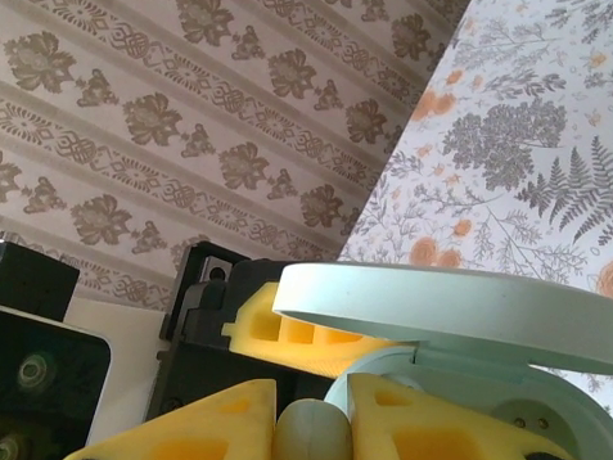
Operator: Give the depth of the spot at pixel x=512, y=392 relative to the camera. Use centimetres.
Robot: 9.4 cm
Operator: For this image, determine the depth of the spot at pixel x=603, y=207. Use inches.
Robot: 16.4 in
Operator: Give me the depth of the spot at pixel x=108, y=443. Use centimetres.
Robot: 6.8 cm
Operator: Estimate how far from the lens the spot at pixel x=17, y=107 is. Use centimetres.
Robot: 55.3 cm
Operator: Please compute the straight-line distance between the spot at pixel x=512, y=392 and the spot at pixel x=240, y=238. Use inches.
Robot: 24.9 in
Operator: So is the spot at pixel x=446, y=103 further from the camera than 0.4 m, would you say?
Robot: Yes
